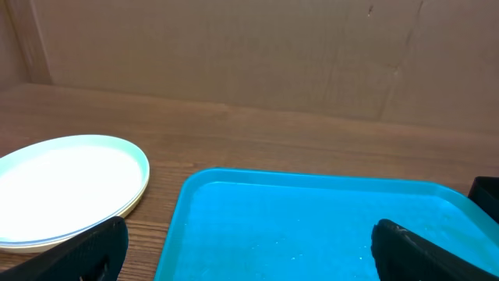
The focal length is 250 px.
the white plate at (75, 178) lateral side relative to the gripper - Left
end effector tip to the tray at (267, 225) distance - 0.219 m
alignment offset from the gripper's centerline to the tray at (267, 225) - 0.020 m to the right / 0.152 m down
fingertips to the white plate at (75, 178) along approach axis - 0.211 m
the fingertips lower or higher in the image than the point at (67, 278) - Higher
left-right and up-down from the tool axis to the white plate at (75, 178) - 0.238 m to the left / 0.122 m down
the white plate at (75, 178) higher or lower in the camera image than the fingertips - Higher
